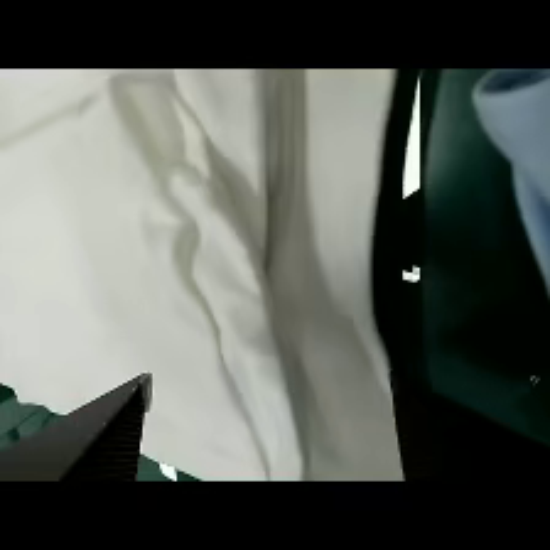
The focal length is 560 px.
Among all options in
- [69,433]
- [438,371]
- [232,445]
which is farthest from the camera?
[232,445]

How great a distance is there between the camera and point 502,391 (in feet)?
0.537

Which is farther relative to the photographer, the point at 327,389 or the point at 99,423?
the point at 327,389

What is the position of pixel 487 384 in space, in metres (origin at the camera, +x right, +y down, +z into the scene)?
(0.073, 0.023, 0.166)

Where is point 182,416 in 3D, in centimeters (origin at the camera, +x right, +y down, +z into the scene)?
(-2.6, 5.1, 25.9)

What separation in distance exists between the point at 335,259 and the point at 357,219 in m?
0.016

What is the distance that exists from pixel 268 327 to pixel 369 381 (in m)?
0.039

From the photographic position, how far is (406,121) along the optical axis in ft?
0.473

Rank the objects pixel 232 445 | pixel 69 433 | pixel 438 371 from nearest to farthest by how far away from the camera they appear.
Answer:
pixel 69 433 → pixel 438 371 → pixel 232 445

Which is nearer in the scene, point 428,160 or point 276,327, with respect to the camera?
point 428,160

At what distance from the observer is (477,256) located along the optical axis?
0.150 metres

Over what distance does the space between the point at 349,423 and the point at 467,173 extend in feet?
0.332

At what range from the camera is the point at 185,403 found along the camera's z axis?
0.253 m

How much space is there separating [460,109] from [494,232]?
32mm

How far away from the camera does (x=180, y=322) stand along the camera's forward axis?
0.227m

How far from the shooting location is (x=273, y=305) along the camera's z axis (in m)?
0.197

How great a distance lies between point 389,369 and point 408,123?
0.078 meters

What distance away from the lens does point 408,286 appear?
0.546 ft

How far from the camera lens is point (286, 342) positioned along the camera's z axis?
7.94 inches

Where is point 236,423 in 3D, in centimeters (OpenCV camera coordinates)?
(-0.1, 5.0, 23.8)

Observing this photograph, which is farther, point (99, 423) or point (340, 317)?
point (340, 317)

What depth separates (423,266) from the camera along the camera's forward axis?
16.1 centimetres
